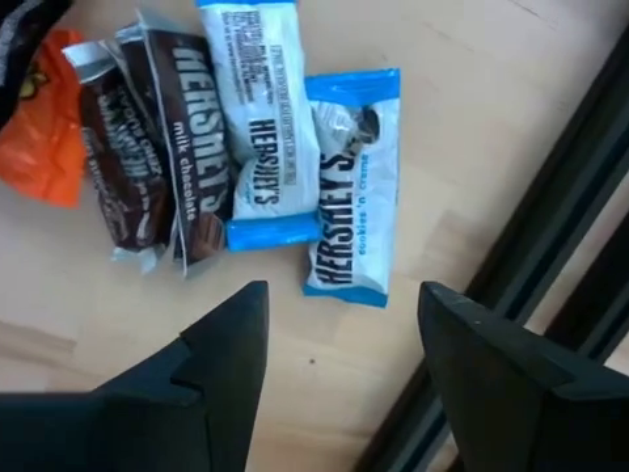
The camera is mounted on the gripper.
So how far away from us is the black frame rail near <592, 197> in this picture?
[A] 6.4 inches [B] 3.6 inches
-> [A] 6.4 inches
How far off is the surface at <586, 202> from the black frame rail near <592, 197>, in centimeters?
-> 0.3 centimeters
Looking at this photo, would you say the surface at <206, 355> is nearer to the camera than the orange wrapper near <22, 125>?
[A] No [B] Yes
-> [B] Yes
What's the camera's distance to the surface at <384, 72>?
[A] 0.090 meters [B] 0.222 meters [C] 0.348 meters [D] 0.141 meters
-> [D] 0.141 meters
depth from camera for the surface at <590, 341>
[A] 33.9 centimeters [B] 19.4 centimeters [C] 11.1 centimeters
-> [B] 19.4 centimeters
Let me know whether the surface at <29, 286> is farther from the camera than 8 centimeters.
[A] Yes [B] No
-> [A] Yes
